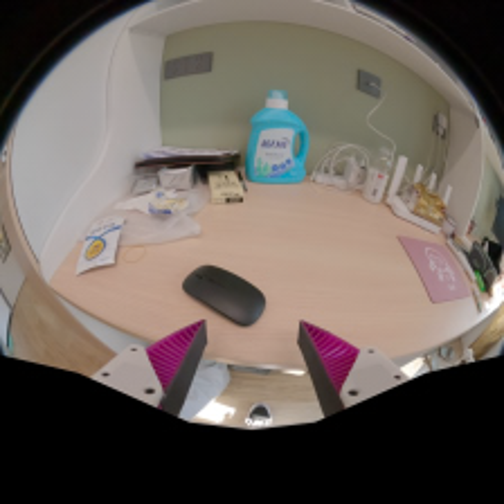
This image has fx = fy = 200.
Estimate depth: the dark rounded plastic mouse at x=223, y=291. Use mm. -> 240 millimetres.
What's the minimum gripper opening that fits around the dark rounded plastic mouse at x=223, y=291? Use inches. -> 1.9 inches.
